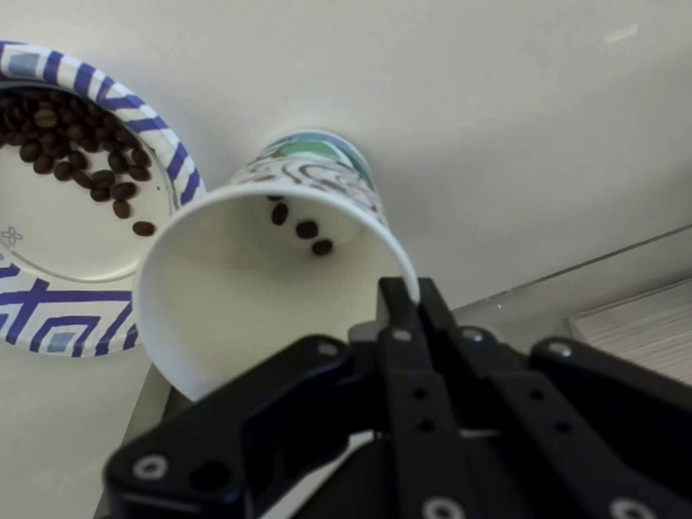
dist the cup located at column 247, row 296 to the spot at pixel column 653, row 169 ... 21.3 centimeters
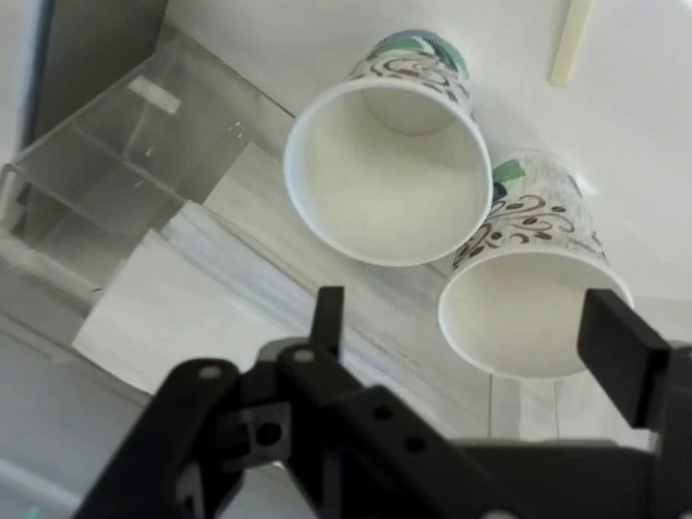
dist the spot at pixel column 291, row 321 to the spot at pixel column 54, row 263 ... 15.2 centimeters
